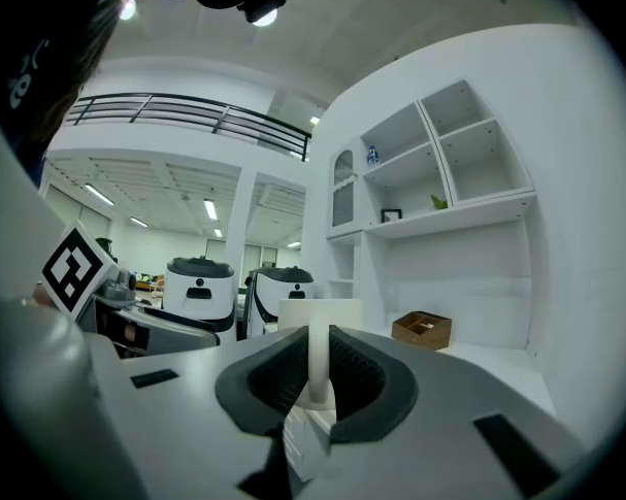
**Question:** From the handle at (x=317, y=353), how far is point (x=306, y=162)?
**Answer:** 263.4cm

**Question:** is point (x=304, y=144) behind the handle at (x=317, y=353) depth-wise
Return a boolean.
**Answer:** True

**Question:** the depth at point (x=441, y=217)?
**Answer:** 46.7cm

**Question:** In terms of depth, which comes first from the camera: point (x=366, y=230) or the cup at (x=320, y=312)?
**Answer:** The cup at (x=320, y=312)

**Question:** How far does point (x=195, y=193) lie from the point of view of this shot?
**Answer:** 272.2cm

